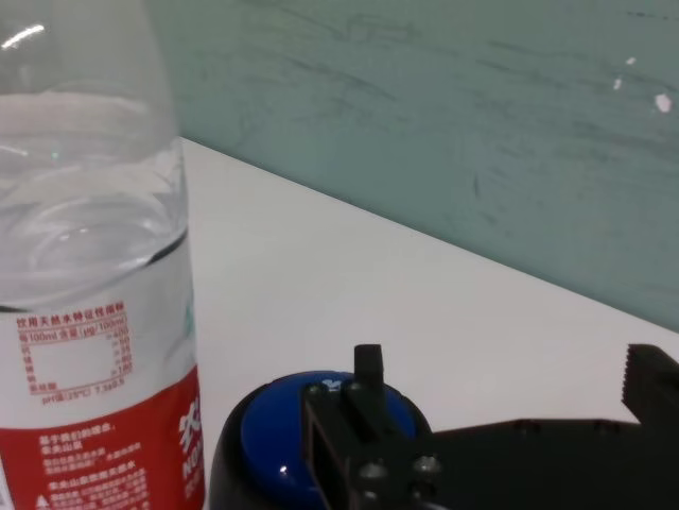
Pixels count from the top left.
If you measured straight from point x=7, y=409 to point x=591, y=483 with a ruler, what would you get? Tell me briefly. The segment joining point x=7, y=409 and point x=591, y=483 has a length of 12.2 centimeters.
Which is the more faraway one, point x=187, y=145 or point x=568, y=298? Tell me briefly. In this photo, of point x=187, y=145 and point x=568, y=298, the more distant one is point x=187, y=145.
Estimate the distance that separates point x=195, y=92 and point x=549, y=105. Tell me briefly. Measured in 3D, the distance from point x=195, y=92 to point x=549, y=105 is 37.3 centimeters.
